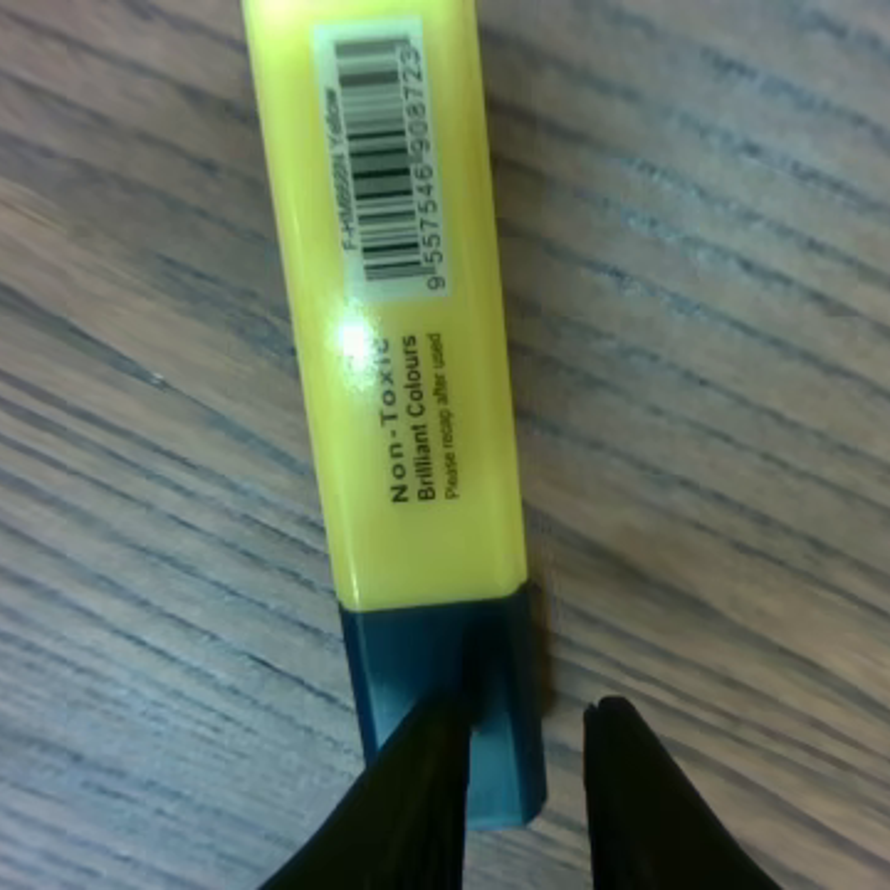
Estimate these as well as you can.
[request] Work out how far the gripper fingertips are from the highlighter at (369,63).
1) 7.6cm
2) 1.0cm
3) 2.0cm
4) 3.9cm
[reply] 1)
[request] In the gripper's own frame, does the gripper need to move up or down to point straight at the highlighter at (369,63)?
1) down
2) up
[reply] 2)
